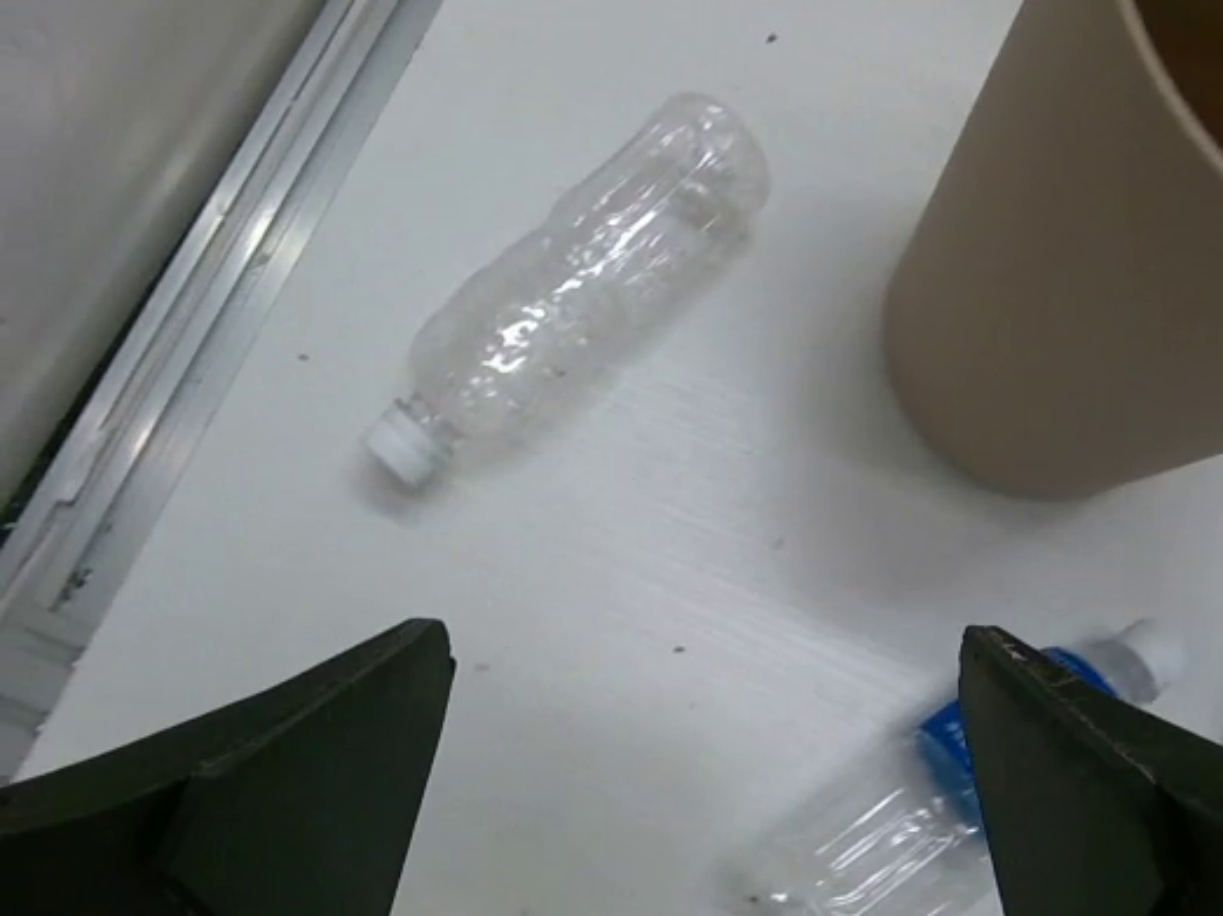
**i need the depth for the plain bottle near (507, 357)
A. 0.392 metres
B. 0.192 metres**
A

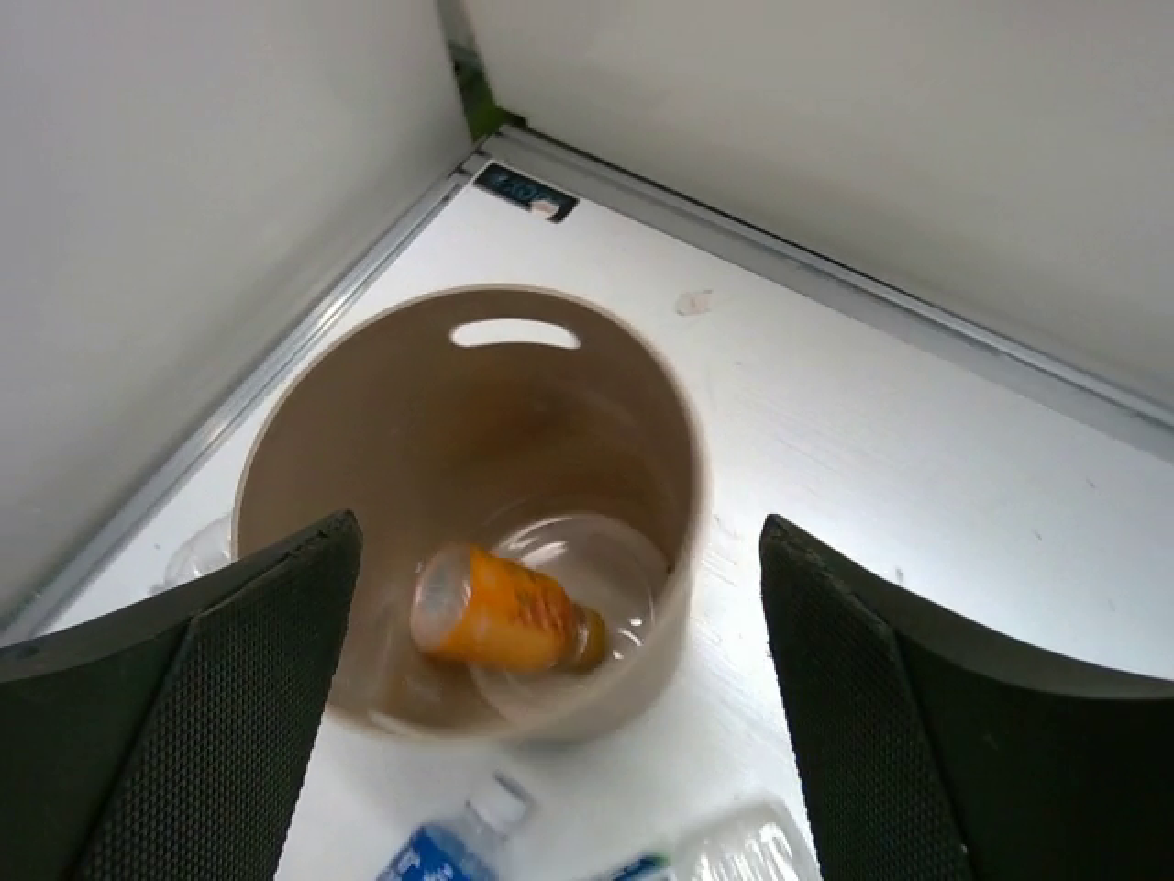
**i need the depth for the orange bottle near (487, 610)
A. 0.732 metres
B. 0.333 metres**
B

